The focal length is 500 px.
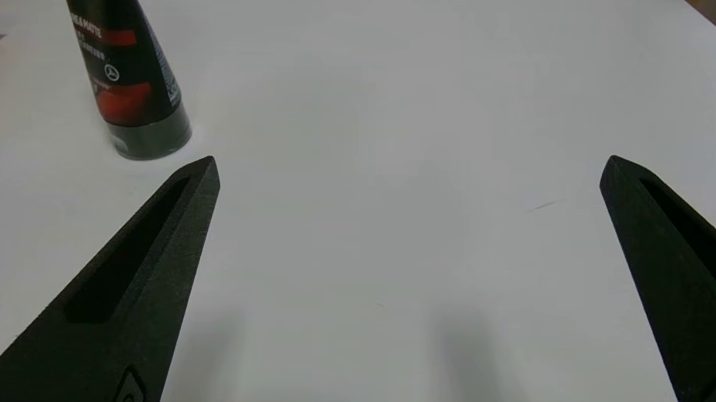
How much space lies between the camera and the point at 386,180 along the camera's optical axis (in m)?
0.291

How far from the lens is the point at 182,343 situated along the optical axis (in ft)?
0.704

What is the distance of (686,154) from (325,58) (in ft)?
0.870

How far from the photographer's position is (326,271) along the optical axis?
24.2 centimetres

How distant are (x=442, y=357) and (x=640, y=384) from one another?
0.254 ft

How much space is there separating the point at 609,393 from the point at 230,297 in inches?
6.49

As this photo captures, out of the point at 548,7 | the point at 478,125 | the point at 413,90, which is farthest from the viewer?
the point at 548,7

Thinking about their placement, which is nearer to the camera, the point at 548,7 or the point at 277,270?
the point at 277,270

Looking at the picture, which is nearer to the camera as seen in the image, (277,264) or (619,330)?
(619,330)

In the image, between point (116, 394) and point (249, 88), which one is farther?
point (249, 88)

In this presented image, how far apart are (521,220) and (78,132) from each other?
0.957ft

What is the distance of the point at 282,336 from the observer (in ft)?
0.713

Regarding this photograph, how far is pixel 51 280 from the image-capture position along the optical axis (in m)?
0.245

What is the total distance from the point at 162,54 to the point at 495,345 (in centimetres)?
23.8

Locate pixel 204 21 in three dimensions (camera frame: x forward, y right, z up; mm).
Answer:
(469, -144, 169)

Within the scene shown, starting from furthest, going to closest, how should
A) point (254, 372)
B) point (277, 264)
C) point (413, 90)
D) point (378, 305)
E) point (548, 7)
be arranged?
point (548, 7) > point (413, 90) > point (277, 264) > point (378, 305) > point (254, 372)

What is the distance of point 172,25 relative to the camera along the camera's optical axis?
46.5cm

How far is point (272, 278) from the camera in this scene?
24.0cm

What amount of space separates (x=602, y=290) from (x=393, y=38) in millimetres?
282

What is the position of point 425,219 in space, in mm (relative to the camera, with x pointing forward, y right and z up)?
(266, 36, -10)

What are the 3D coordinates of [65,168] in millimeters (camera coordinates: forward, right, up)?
(310, -181, 20)

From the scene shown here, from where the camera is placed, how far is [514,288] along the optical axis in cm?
23.1

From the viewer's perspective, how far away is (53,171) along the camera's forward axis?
1.010ft
